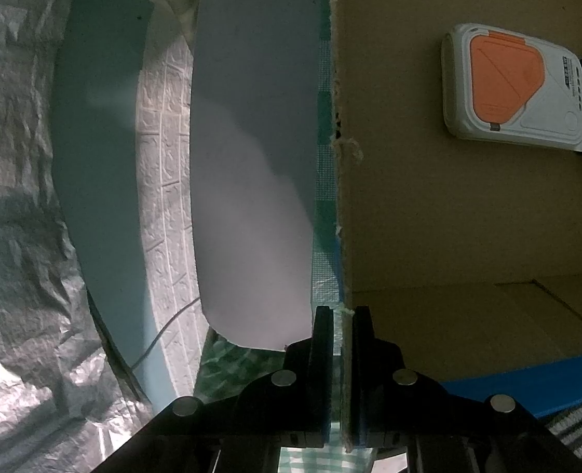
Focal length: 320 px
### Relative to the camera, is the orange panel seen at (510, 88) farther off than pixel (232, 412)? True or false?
true

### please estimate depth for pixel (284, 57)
150 millimeters

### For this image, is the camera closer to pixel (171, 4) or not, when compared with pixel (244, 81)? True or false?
false

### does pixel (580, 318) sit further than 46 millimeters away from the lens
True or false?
true

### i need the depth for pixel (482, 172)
145 millimeters

